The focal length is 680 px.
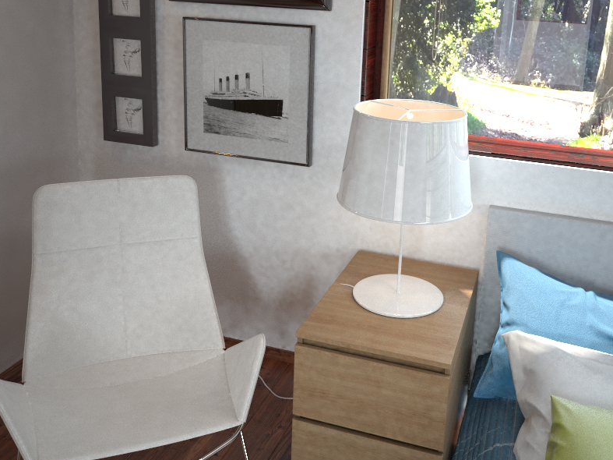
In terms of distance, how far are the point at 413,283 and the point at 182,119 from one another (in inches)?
42.1

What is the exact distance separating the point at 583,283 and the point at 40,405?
1.65m

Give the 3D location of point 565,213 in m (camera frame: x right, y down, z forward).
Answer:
(0.84, -0.05, 2.19)

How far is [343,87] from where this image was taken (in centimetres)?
231

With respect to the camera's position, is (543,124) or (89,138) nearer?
(543,124)

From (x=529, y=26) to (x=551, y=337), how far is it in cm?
99

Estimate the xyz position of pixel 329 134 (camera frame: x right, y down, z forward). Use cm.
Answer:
(8, -34, 239)

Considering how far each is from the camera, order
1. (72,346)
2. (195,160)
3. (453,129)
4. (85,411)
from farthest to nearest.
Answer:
(195,160) > (72,346) > (85,411) > (453,129)

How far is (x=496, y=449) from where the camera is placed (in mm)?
1862

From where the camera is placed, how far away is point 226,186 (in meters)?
2.61

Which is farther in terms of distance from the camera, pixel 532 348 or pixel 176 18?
pixel 176 18

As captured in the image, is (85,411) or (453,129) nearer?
(453,129)

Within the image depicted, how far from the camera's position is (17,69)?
7.87 feet

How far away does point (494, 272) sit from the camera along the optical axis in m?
2.31

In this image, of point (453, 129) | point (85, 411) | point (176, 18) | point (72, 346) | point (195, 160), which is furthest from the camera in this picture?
point (195, 160)

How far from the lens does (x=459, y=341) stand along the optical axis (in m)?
1.95

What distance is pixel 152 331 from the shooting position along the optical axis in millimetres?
2275

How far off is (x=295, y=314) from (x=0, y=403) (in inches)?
45.8

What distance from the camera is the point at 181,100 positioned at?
8.39 ft

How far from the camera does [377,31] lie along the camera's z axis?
233 centimetres

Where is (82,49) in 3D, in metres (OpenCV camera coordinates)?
(-0.88, -0.70, 2.64)

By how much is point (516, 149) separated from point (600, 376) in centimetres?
81

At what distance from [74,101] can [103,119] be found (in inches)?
6.6
